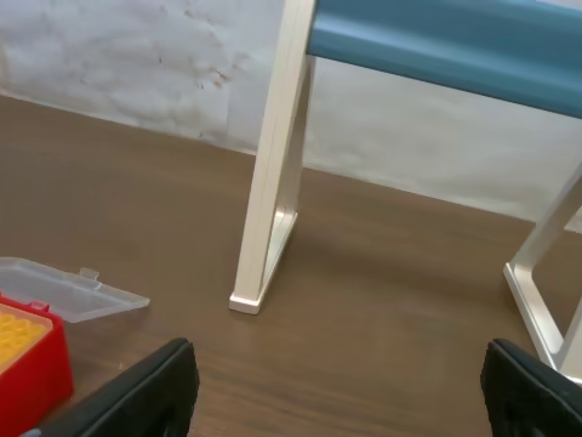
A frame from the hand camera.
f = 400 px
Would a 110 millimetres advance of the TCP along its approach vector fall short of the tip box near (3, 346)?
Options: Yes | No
No

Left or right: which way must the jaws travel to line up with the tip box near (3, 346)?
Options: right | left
left

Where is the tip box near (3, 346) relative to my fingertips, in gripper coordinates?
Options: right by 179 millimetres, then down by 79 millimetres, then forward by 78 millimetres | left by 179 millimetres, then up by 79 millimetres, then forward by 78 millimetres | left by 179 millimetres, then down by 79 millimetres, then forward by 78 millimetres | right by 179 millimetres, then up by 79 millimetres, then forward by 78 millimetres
left by 179 millimetres, then down by 79 millimetres, then forward by 78 millimetres

